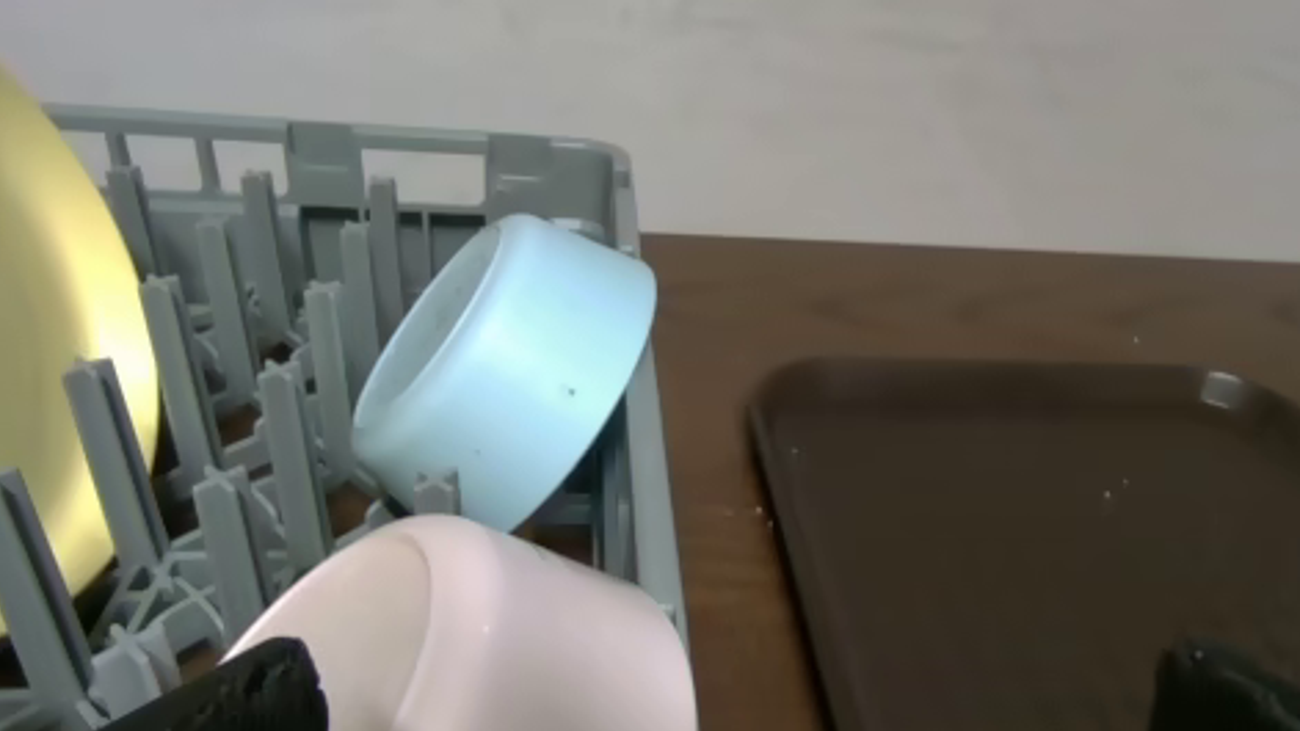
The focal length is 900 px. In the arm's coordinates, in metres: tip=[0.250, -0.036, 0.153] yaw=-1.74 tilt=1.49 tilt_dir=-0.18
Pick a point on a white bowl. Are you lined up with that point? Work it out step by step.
White bowl: pixel (489, 691)
Where the gripper would land if it went straight down: below the image
Gap right in the image ~ -0.032 m
Gap up in the image ~ 0.029 m
Image right, in the arm's axes = (cos(yaw), sin(yaw)) = (cos(-1.74), sin(-1.74)) = (-0.168, -0.986)
Image up, in the arm's axes = (-sin(yaw), cos(yaw)) = (0.986, -0.168)
Move = gap right * image right + gap up * image up = -0.032 * (-0.168, -0.986) + 0.029 * (0.986, -0.168) = (0.034, 0.027) m
Goal = tip + move = (0.250, -0.036) + (0.034, 0.027) = (0.284, -0.009) m
Distance to move = sqrt(0.034**2 + 0.027**2) = 0.043 m
Lined up (within 0.02 m)? 0.043 >= 0.02, so no
